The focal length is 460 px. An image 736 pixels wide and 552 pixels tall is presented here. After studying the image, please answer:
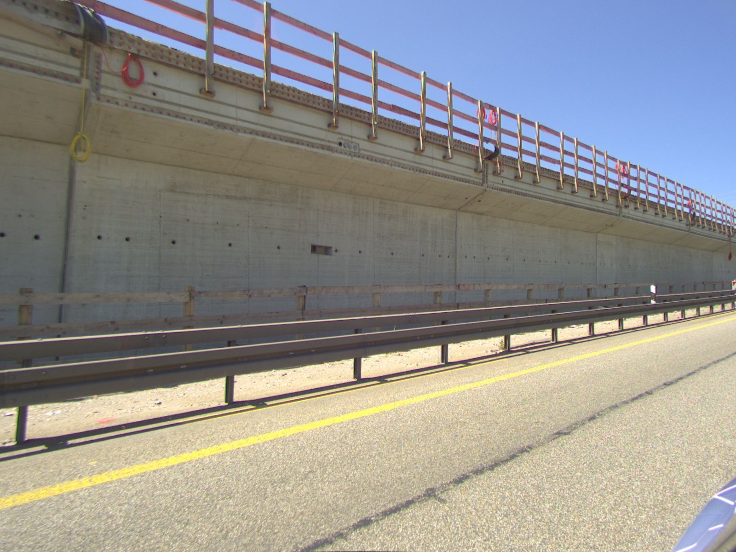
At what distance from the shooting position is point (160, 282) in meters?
8.30

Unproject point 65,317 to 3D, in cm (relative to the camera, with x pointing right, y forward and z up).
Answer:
(-492, 735, -64)

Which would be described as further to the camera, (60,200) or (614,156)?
(614,156)

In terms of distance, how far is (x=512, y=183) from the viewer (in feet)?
46.4

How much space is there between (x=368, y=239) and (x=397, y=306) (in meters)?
2.20

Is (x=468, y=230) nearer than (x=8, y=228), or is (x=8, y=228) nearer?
(x=8, y=228)

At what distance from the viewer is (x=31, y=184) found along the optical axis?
717cm

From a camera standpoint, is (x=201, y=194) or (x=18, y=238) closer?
(x=18, y=238)

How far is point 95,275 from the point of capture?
762 centimetres

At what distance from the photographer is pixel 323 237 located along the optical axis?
10.7m

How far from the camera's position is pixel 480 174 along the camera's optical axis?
1315cm

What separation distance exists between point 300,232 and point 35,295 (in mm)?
5330

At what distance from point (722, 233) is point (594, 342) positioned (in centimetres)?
2783

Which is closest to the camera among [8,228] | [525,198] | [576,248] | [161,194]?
[8,228]

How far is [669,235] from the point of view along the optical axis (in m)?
25.4

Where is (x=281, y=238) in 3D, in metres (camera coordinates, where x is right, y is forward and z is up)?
(-1.89, 9.98, 0.80)

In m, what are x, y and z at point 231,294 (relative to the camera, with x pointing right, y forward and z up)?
(-2.28, 7.60, -0.29)

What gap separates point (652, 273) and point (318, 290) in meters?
22.7

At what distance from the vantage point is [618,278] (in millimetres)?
21807

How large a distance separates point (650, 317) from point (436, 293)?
1022 centimetres

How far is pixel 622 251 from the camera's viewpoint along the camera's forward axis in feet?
72.7

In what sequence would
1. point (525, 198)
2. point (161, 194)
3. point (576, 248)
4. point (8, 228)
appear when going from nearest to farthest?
point (8, 228) → point (161, 194) → point (525, 198) → point (576, 248)

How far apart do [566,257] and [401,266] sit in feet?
30.6
